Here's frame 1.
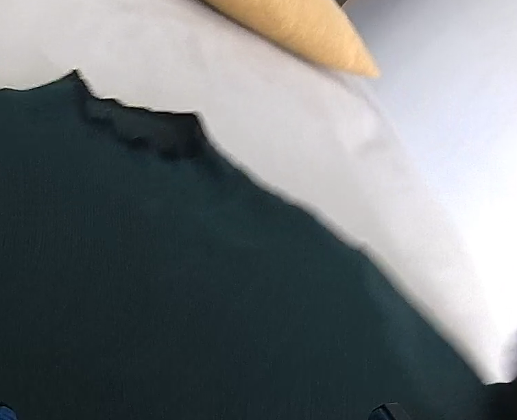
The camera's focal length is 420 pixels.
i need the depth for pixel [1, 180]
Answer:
Relative to the camera, pixel [1, 180] sits at a depth of 20.8 centimeters.
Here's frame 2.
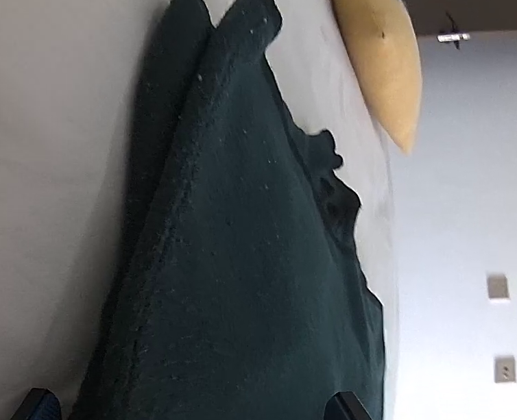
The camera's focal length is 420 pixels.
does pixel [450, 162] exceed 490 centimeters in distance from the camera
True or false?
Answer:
false
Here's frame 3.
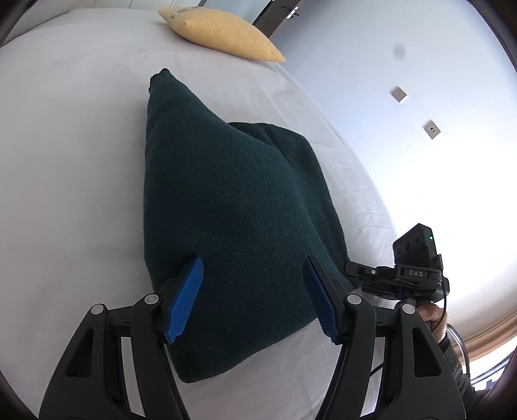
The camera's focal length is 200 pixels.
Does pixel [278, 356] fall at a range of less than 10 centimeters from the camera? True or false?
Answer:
false
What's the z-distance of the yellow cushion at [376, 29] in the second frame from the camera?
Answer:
The range from the camera to the yellow cushion at [376, 29] in the second frame is 71.2 centimeters.
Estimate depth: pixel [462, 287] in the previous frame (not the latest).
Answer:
In camera coordinates, pixel [462, 287] in the previous frame (not the latest) has a depth of 185.6 centimeters.
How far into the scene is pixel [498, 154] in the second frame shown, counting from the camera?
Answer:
The scene depth at pixel [498, 154] in the second frame shown is 209.3 centimeters.
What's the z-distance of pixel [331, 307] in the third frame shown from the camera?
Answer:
Relative to the camera, pixel [331, 307] in the third frame shown sits at a depth of 7.4 centimeters.
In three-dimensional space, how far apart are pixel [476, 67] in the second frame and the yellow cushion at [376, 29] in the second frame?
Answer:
Measured point to point, pixel [476, 67] in the second frame and the yellow cushion at [376, 29] in the second frame are 217.4 centimeters apart.
